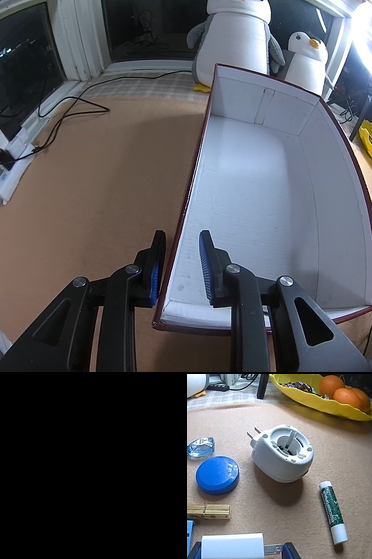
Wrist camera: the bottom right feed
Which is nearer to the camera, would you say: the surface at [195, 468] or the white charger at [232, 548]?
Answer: Of the surface at [195, 468] and the white charger at [232, 548], the camera is closer to the white charger at [232, 548].
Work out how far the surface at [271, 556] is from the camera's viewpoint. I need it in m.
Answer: The range from the camera to the surface at [271, 556] is 0.126m.
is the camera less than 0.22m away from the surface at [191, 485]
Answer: yes
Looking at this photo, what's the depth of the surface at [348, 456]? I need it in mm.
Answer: The z-distance from the camera to the surface at [348, 456] is 244mm.
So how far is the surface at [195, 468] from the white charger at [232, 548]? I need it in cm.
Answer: As the crow flies, the surface at [195, 468] to the white charger at [232, 548] is 12.9cm.
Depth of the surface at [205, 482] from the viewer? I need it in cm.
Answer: The camera sees the surface at [205, 482] at a depth of 15.2cm.
